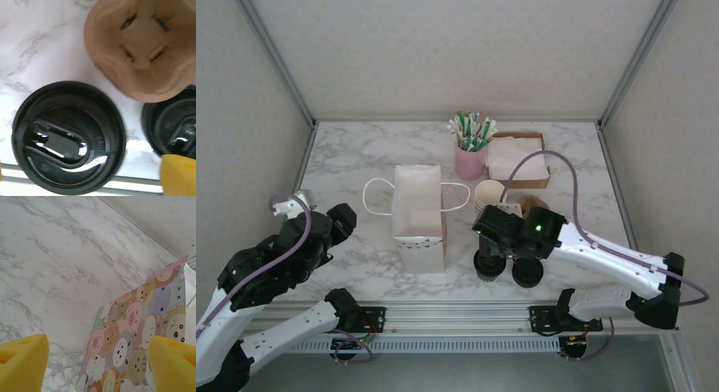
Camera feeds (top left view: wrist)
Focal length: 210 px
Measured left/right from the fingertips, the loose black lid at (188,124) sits 0.110 meters right.
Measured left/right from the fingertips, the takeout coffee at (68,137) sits 0.008 meters left.
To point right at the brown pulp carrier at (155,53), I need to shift 0.076 meters right and 0.003 meters up.
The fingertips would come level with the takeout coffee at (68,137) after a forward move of 0.050 meters.
